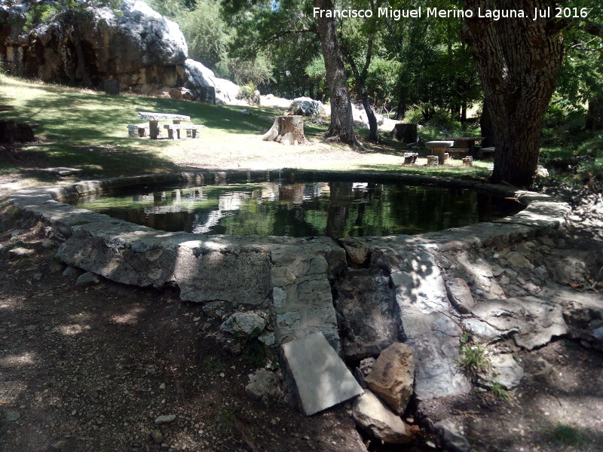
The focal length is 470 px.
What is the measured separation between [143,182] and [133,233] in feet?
13.3

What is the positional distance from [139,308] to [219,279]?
646mm

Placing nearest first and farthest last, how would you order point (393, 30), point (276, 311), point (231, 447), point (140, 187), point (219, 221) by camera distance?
point (231, 447) → point (276, 311) → point (219, 221) → point (140, 187) → point (393, 30)

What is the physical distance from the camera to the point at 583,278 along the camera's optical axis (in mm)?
3854

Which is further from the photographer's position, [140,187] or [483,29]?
[140,187]

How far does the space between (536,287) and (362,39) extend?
16.3 m

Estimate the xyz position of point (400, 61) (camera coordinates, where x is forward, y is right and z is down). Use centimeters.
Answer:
(2023, 423, -702)

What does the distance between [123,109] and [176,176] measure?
10888mm

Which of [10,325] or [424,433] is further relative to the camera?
[10,325]

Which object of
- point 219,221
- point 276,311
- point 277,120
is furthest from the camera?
point 277,120

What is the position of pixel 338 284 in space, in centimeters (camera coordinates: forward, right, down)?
(351, 28, 43)

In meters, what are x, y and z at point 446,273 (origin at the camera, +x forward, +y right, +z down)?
(3.46, 1.06, 0.34)

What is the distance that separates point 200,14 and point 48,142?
32.0m

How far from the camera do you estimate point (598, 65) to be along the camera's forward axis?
40.1 ft

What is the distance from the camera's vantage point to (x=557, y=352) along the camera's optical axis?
3.18m

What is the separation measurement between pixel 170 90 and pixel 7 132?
49.7 feet

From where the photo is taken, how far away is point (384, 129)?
23.9 meters

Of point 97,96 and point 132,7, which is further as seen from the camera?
point 132,7

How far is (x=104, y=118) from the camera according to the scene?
15.6 m

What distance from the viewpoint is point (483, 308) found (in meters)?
3.29

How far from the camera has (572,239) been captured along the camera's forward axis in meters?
4.37

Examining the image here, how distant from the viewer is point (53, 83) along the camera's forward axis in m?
20.7

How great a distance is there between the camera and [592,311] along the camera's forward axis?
10.8 feet
